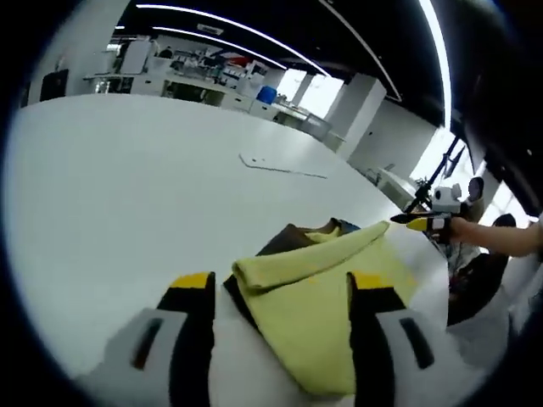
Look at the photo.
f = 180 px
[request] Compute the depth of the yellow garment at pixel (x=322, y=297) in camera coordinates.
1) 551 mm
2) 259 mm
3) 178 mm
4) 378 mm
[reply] 3) 178 mm
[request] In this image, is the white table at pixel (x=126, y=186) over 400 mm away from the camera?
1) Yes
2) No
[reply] 2) No
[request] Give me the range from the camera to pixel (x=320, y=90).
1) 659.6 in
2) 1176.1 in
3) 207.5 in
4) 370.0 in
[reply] 3) 207.5 in
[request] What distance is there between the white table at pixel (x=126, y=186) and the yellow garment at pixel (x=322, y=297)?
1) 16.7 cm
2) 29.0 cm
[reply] 2) 29.0 cm
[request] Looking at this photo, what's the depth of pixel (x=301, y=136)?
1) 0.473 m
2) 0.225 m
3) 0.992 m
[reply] 3) 0.992 m
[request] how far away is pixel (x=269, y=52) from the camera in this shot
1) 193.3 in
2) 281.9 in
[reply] 1) 193.3 in
